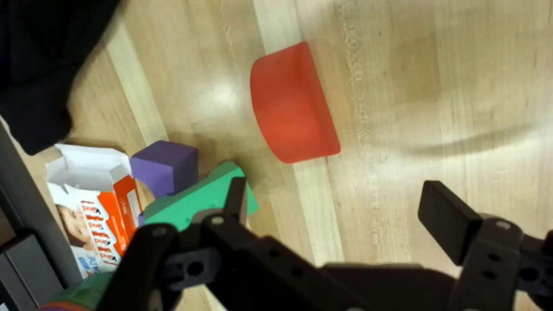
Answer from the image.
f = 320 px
**For this image, is the red half-round block at x=291, y=105 less than 370 millimetres away from the camera? True or false?**
True

**What is the true 3D distance from the carton at x=100, y=216 to the red half-round block at x=291, y=105? No need to be exact.**
~225 millimetres

**Using depth, how far is the table at x=497, y=86 from point x=219, y=106? No need to be exact.**
About 185 millimetres apart.

**How far off is point x=31, y=234 from whoever took this picture? No need to be exact.**
Around 2165 millimetres.

**What's the z-distance of the carton at x=100, y=216 from the camera? No need to be exact.**
Around 298 millimetres.

**Can you estimate how far point x=283, y=230 is from point x=149, y=145? No need to be exact.**
That's roughly 135 millimetres.

